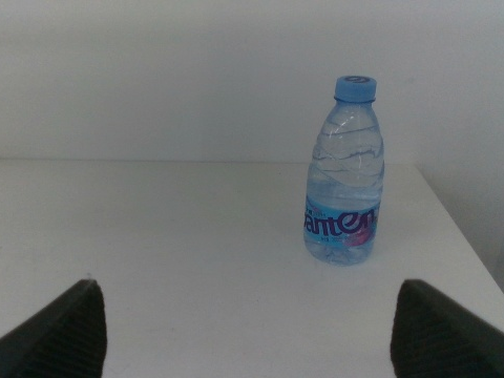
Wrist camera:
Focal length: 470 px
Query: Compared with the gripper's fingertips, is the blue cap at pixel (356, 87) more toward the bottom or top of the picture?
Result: The blue cap at pixel (356, 87) is closer to the top edge than the gripper's fingertips.
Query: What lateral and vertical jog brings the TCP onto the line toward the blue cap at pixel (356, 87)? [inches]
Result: 3.8 in right and 0.6 in up to line up with the blue cap at pixel (356, 87).
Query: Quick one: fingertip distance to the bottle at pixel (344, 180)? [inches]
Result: It's 12.0 in.
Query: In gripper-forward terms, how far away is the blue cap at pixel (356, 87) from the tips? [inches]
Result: About 11.1 in, forward only.
